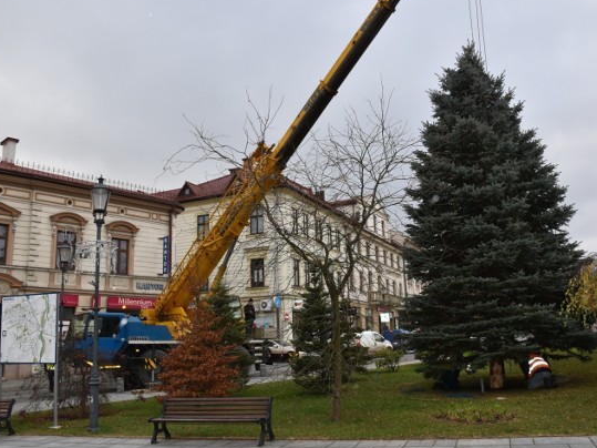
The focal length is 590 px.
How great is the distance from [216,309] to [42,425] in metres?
6.46

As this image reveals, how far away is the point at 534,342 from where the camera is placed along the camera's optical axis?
47.9 feet

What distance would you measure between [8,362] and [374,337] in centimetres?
2542

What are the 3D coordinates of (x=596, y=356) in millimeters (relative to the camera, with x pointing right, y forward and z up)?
(12207, 24156, -5422)

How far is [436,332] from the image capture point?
14.3 meters

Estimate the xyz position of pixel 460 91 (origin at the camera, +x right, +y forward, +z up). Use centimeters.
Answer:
(464, 1690, 379)

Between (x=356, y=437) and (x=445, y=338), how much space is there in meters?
5.02

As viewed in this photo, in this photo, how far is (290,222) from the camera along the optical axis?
1258cm

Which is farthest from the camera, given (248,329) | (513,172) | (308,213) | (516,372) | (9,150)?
(9,150)

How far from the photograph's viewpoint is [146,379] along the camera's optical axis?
2098 centimetres

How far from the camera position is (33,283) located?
92.7 feet

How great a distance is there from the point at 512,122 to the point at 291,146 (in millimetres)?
6787

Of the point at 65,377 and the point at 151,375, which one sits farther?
the point at 151,375

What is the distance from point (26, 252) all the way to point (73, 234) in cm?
248

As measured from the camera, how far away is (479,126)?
15.3 metres

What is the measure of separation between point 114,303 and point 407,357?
672 inches

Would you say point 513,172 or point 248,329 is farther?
point 248,329

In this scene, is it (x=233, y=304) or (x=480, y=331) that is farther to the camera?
(x=233, y=304)

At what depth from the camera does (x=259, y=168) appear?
1450cm

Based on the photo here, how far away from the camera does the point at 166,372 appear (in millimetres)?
14829

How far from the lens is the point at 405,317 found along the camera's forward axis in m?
15.3

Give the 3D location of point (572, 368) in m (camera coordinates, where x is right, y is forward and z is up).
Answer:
(8.44, 18.19, -4.46)

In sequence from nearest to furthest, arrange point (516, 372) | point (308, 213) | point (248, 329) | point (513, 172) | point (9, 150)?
point (308, 213) → point (513, 172) → point (516, 372) → point (248, 329) → point (9, 150)
